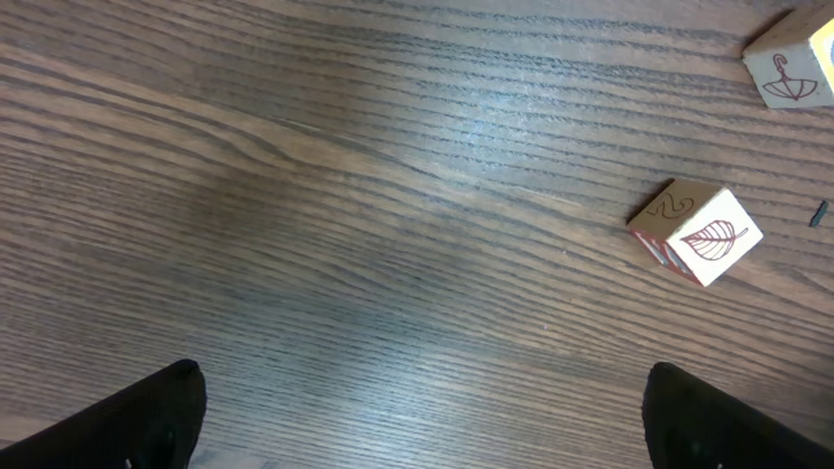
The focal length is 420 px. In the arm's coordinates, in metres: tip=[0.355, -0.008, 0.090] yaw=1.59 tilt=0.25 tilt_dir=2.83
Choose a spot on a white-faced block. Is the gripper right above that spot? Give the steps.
White-faced block: at (696, 229)
Where the gripper would land: (399, 262)
Error right in the image ~ 0.115 m
Error up in the image ~ 0.022 m
Image right, in the arm's axes = (cos(yaw), sin(yaw)) = (cos(1.59), sin(1.59)) = (-0.019, 1.000)
Image up, in the arm's axes = (-sin(yaw), cos(yaw)) = (-1.000, -0.019)
Move = error right * image right + error up * image up = 0.115 * (-0.019, 1.000) + 0.022 * (-1.000, -0.019) = (-0.024, 0.115) m
New position = tip + move = (0.355, -0.008) + (-0.024, 0.115) = (0.331, 0.107) m
Distance to move = sqrt((-0.024)**2 + 0.115**2) = 0.117 m
Lined up (within 0.02 m)? 0.117 >= 0.02, so no
